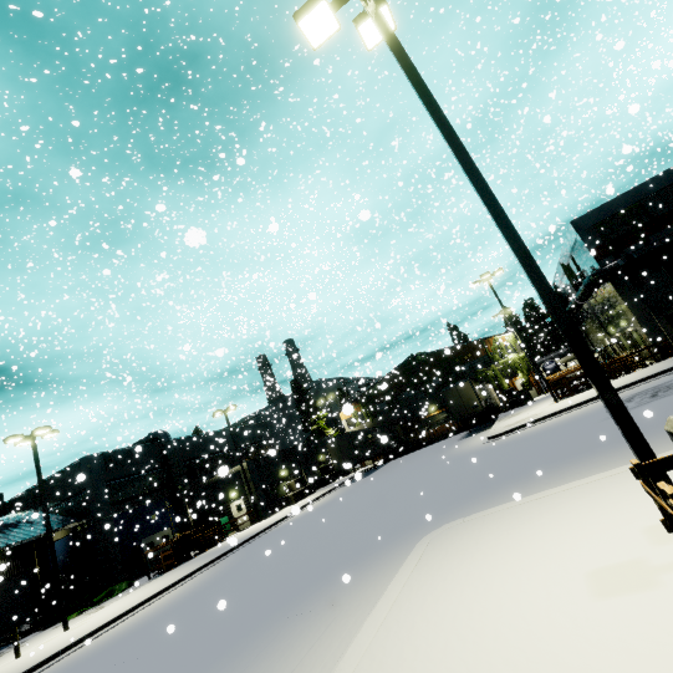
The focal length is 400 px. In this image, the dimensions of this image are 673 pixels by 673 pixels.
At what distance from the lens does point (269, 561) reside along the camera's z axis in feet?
53.9

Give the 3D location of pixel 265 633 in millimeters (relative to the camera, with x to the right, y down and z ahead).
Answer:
(-1520, 6388, 8677)

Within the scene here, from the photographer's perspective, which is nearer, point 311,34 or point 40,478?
point 311,34

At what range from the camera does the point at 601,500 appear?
7242 millimetres

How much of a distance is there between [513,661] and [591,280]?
29030 mm

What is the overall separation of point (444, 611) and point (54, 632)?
86.0 feet

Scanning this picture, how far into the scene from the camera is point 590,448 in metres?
12.4

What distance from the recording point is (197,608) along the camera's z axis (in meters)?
13.7

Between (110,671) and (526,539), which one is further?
(110,671)

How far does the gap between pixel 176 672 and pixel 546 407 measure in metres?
25.2

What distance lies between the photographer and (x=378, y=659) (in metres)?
5.23

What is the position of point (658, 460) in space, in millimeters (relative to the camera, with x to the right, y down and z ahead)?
(3394, 1313, 4212)

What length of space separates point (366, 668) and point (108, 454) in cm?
3480

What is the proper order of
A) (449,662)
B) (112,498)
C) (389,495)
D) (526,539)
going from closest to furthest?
1. (449,662)
2. (526,539)
3. (389,495)
4. (112,498)

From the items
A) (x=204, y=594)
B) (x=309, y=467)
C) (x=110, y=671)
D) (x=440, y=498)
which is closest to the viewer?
(x=110, y=671)

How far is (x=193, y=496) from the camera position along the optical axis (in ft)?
122

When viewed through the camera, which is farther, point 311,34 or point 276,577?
point 276,577

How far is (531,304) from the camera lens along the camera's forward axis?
75451 millimetres

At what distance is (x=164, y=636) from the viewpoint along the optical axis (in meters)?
12.0

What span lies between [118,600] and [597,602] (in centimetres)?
2610

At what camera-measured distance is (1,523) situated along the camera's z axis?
28.1 metres

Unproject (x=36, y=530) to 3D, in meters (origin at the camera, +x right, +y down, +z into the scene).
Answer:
(-21.51, 13.95, 28.90)

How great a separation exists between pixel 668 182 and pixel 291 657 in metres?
33.5
